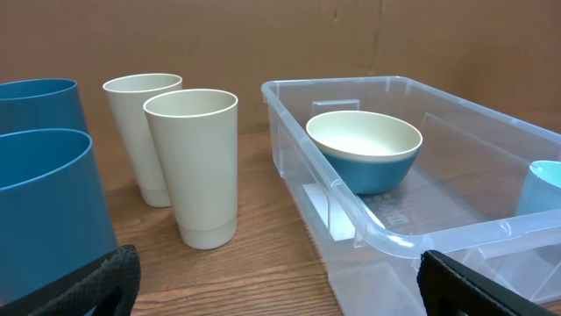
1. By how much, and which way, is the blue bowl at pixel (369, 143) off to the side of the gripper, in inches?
Roughly 5.8 in to the right for the blue bowl at pixel (369, 143).
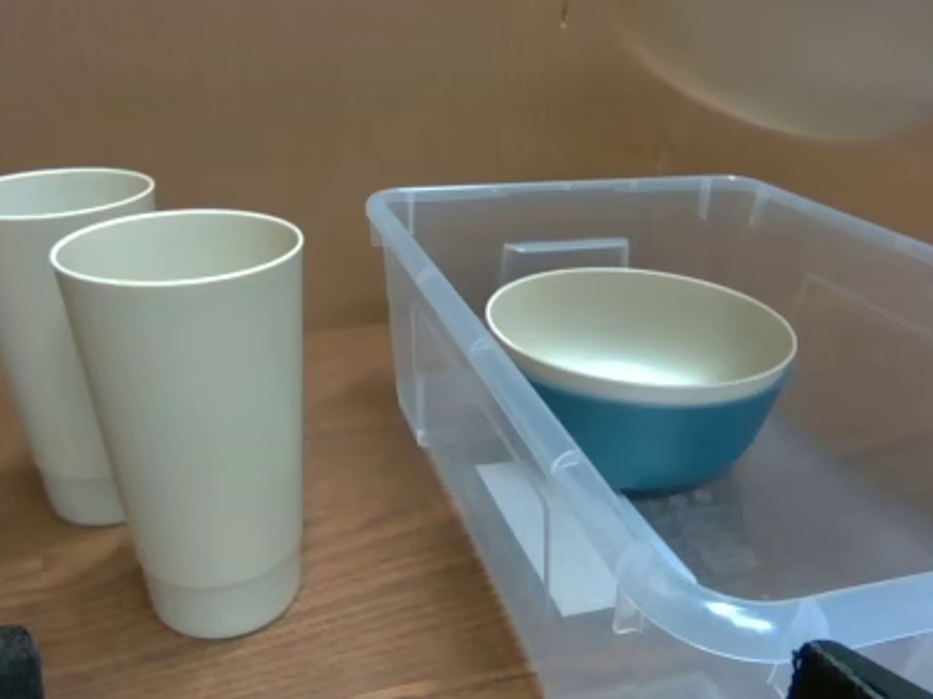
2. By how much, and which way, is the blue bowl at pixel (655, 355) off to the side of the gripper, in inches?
Roughly 5.8 in to the right for the blue bowl at pixel (655, 355).
